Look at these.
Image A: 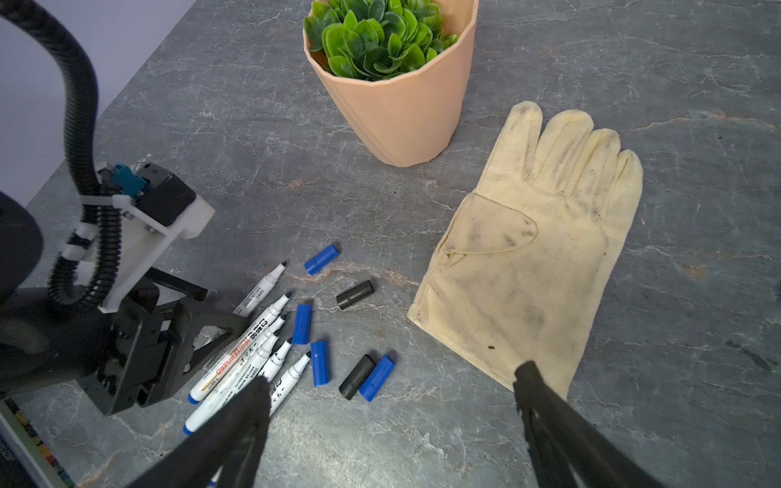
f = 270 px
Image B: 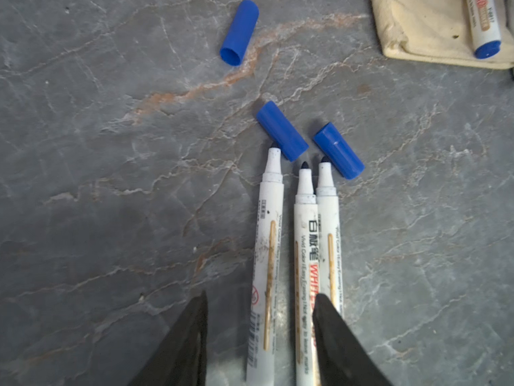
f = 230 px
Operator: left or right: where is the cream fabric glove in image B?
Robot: Right
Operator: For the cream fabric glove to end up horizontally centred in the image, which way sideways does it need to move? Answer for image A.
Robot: Left
